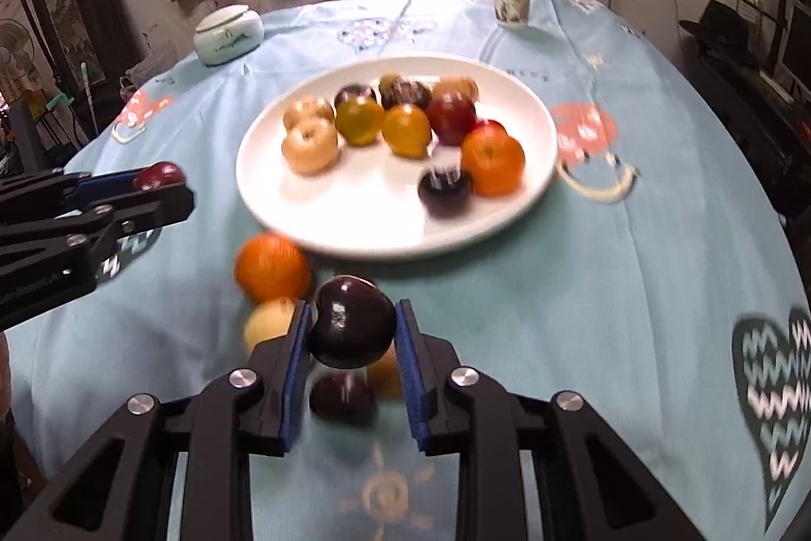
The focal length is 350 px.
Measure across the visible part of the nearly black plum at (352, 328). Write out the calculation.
Real span ≈ 3.1 cm
Edge pixels: (345, 368), (362, 279)
Span in the image = √((362 − 345)² + (368 − 279)²) = 91 px
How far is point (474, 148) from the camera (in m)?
0.22
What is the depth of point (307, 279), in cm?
20.4
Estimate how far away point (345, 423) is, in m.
0.16
